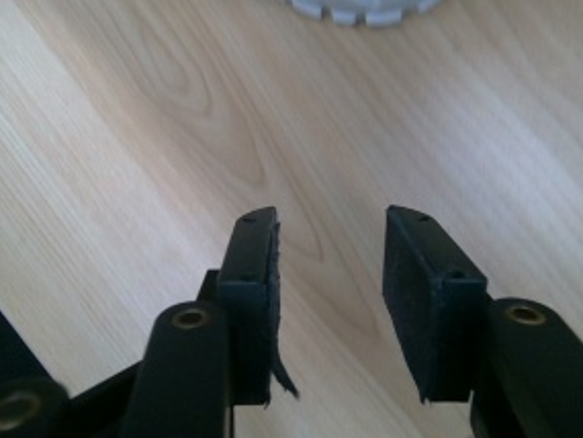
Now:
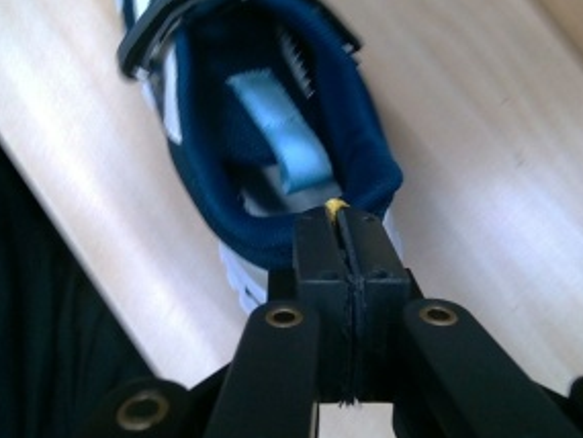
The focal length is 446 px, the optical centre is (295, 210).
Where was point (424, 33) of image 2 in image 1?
out of view
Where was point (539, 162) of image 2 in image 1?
[481, 46]
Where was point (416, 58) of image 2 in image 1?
out of view
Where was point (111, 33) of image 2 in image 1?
out of view
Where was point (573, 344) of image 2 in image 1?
[520, 270]
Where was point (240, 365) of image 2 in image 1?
on the gripper
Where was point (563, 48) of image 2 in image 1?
out of view
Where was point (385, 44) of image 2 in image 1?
out of view
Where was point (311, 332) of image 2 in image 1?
on the gripper
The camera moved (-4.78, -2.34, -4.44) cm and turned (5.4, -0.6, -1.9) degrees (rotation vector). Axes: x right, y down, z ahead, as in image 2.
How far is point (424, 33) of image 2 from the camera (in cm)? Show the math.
Match in image 1: out of view, so can't triangulate
Depth by eye: about 24.3 cm
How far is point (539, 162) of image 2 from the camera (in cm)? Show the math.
Match in image 1: (481, 46)
Lens distortion: small
Without the rotation = (481, 46) rotated by (-5.4, 0.6, 1.9) degrees = (486, 98)
Shift in y = 98 - 162 = -64 px
Pixels from centre = 98 - 210 = -112 px
Depth = (focal length * move down - pixels from centre * move ahead) / shift = (446 * (-2.34) - (-112) * (-4.44)) / (-64) = (-1043.64 - 497.28) / (-64) = -1540.92 / (-64) = 24.1 cm
